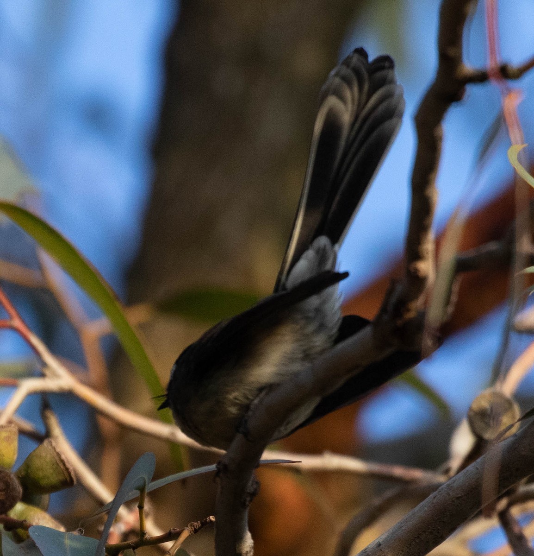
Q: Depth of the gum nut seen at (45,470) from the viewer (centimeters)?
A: 29.9 cm.
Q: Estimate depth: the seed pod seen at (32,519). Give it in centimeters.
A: 29.3 cm.
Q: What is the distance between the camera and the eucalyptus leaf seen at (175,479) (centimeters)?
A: 29.6 cm.
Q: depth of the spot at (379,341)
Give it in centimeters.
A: 26.2 cm.
